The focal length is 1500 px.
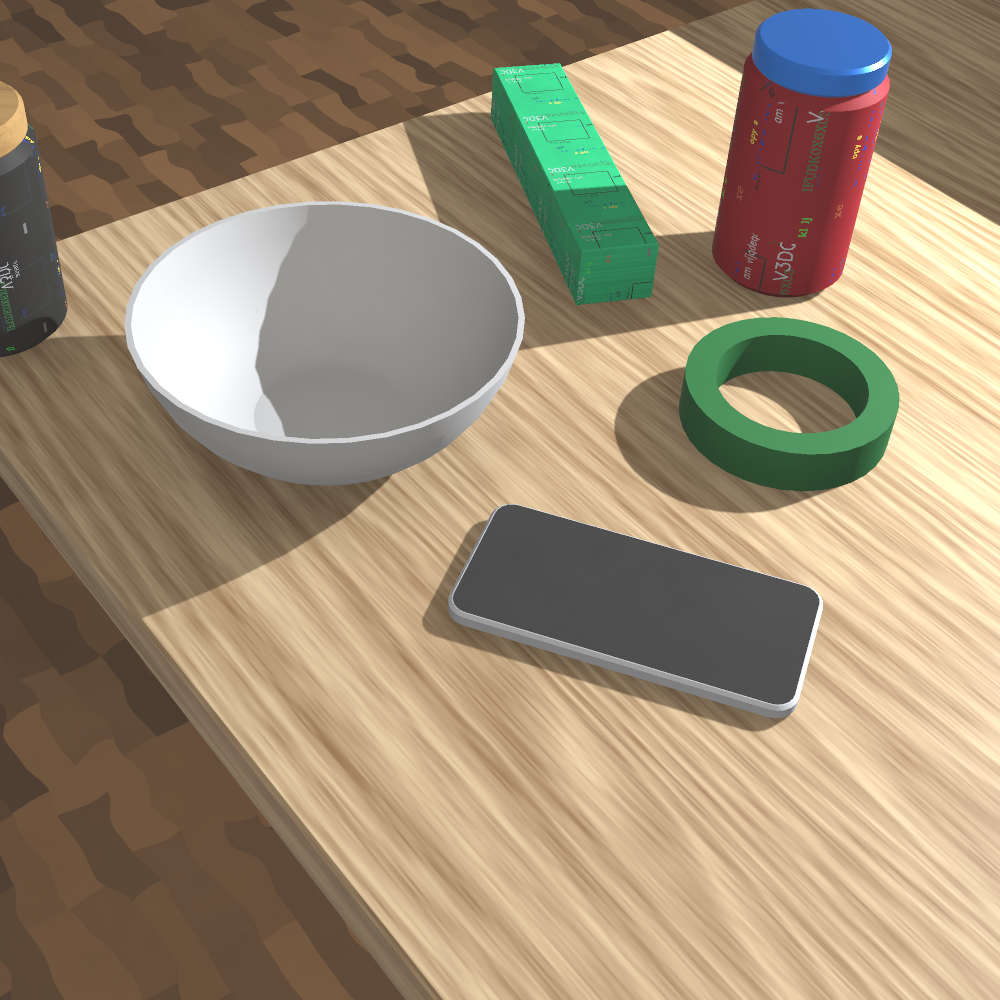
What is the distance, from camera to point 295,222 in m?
0.760

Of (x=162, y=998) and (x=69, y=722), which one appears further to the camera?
(x=69, y=722)

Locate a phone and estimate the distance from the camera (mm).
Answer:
(640, 609), 651 mm

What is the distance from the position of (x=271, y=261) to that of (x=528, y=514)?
0.196 metres

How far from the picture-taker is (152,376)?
2.152 ft

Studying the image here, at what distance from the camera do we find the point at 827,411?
766 mm

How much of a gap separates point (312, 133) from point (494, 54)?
1.247 feet

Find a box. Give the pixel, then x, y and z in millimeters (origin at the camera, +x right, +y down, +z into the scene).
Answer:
(573, 185), at (41, -176, 840)

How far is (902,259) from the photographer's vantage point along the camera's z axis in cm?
86.7

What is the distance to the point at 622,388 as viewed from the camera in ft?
2.529

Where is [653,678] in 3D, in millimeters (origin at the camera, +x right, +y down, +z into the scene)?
(64, 75, 629)

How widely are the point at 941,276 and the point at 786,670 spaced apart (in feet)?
1.080

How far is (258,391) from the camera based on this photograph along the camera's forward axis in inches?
29.44

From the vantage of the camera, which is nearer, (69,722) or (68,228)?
(69,722)

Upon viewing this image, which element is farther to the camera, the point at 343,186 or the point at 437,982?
the point at 343,186

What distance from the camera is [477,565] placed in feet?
2.181

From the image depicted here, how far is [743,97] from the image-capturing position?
77.7 cm

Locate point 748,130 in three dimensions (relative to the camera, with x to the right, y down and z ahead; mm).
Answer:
(129, -192, 778)

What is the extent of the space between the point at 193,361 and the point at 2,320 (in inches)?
3.93
